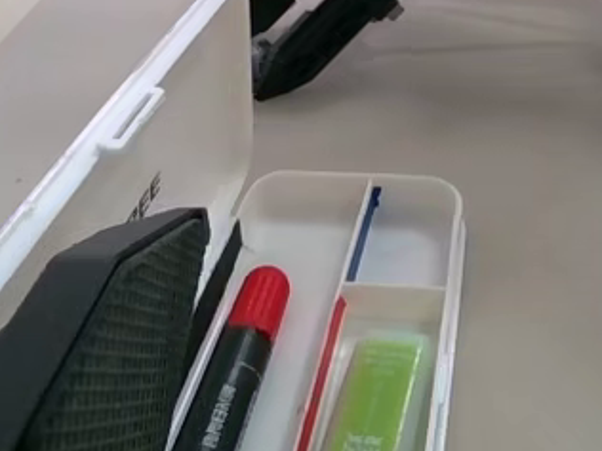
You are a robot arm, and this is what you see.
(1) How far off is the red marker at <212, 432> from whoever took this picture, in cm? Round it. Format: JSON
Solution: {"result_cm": 22}
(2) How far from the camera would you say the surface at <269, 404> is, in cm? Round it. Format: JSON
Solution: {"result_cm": 24}
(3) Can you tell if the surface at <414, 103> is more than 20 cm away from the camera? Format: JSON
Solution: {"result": true}
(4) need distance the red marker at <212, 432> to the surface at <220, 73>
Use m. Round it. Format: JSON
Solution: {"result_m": 0.12}
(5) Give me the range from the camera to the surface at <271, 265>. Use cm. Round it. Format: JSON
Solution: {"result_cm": 29}
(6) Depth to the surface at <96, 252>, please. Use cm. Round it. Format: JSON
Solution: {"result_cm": 8}
